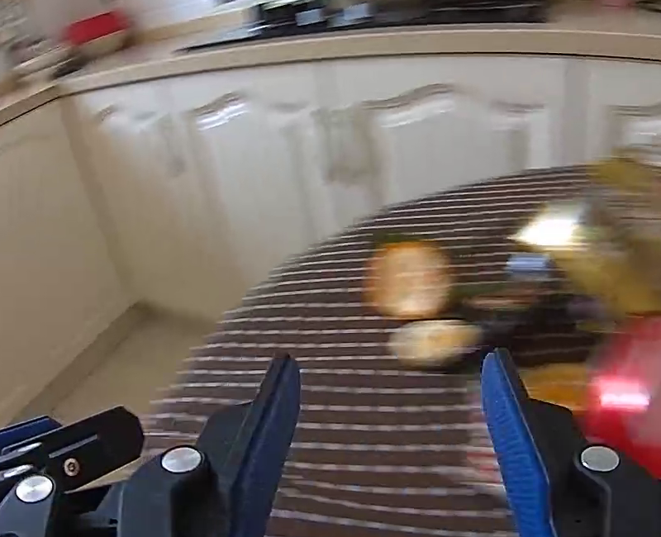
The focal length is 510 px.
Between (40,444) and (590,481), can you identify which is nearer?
(590,481)

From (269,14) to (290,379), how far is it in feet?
3.666

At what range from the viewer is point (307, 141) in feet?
2.999

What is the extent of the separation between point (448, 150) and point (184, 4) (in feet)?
4.066

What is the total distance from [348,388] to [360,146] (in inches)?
26.41

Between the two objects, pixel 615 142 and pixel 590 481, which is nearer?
pixel 590 481

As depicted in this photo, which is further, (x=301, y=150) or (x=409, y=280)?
(x=301, y=150)

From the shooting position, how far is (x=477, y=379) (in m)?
0.243

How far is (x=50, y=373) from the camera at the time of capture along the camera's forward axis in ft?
4.180

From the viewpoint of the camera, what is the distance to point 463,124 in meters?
0.755

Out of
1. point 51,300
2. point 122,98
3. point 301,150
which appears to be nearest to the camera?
point 301,150

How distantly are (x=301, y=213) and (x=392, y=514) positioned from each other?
864 millimetres

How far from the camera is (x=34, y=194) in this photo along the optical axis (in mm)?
1173

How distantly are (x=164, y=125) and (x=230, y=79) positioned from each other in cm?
23.7

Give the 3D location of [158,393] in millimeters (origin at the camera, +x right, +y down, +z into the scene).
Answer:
(-478, 345, 1322)

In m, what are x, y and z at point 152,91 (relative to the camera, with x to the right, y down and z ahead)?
(-0.400, -0.379, 1.027)

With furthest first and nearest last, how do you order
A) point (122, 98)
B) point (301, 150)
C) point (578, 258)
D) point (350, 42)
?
point (122, 98)
point (301, 150)
point (350, 42)
point (578, 258)

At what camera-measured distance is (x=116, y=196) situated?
1309 millimetres

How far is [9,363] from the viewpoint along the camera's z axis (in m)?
1.148

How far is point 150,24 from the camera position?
1650 mm

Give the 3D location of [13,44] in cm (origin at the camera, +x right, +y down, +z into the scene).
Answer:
(-119.1, -77.9, 147.2)

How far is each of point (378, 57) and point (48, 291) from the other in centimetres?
106.7

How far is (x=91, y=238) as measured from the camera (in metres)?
1.370
